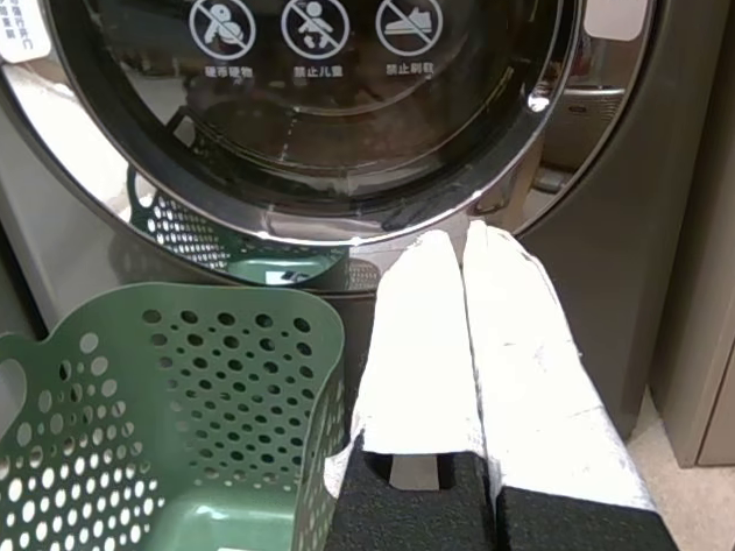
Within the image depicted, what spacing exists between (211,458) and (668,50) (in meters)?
0.635

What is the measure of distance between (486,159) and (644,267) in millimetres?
210

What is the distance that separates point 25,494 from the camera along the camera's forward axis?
26.62 inches

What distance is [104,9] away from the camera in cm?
60.3

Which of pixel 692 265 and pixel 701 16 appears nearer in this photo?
pixel 701 16

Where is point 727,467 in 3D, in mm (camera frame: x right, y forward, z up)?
(436, 907, -233)

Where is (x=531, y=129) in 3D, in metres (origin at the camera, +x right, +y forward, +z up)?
(0.139, 0.647, 0.124)

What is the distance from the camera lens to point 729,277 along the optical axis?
29.22 inches

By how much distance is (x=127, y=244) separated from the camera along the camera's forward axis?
74.2 centimetres

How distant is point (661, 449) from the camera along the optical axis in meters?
0.934

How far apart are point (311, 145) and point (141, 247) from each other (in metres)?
0.202

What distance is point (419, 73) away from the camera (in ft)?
2.061

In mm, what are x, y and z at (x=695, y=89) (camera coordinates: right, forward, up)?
(280, 642, 159)

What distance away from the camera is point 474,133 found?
2.173 feet

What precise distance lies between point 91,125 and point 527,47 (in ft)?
1.205

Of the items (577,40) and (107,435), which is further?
(107,435)

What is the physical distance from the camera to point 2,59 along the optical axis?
63.0cm

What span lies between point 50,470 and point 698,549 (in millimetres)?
681

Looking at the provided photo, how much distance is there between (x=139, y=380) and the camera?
81.0cm

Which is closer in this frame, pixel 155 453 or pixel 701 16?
pixel 701 16

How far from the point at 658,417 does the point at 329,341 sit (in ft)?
1.565
